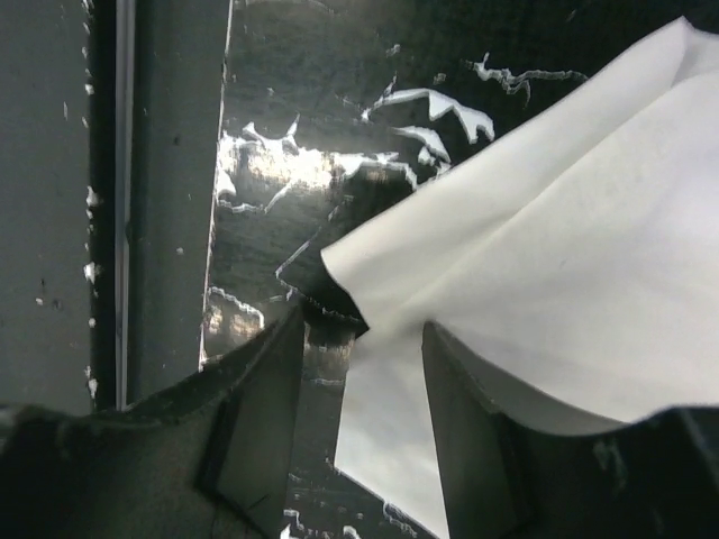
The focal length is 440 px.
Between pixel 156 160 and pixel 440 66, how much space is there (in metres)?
0.100

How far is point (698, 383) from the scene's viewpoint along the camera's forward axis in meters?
0.145

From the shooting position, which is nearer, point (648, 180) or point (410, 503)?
point (648, 180)

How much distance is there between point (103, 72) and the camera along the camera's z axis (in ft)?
0.468

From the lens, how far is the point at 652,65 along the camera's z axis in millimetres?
120

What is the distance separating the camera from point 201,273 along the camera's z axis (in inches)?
6.30

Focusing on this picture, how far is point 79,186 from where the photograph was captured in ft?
0.495

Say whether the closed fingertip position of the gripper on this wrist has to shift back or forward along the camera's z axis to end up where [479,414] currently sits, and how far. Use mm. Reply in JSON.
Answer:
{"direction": "back", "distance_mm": 74}

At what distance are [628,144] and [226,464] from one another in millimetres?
133

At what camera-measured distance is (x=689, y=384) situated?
145 mm

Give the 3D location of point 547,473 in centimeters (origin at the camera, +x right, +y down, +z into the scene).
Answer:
(2.1, 2.3, 4.9)

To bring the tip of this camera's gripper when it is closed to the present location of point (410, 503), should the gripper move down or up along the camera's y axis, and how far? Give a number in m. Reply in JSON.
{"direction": "down", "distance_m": 0.072}

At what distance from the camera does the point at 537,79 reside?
125mm

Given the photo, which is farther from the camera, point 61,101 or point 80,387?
point 80,387

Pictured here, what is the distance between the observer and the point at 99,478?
0.150 feet

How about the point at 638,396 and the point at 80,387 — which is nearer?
the point at 638,396

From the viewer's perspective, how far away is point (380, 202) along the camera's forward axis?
0.141 metres

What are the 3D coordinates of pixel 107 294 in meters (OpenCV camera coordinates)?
(-0.099, 0.008, 0.168)

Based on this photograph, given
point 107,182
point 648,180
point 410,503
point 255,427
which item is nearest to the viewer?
point 255,427

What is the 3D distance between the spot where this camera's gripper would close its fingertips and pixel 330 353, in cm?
1.7

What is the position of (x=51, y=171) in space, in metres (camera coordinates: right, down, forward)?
(-0.108, -0.036, 0.150)

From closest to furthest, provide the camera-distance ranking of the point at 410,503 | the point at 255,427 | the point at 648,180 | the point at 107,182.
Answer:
the point at 255,427 → the point at 648,180 → the point at 107,182 → the point at 410,503

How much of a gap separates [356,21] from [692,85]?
0.096m

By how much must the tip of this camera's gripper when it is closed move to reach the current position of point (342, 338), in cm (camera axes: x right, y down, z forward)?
(-0.6, 0.4, 0.8)

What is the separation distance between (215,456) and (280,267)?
0.089 meters

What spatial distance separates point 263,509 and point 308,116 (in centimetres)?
10.9

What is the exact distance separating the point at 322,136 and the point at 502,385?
9.2cm
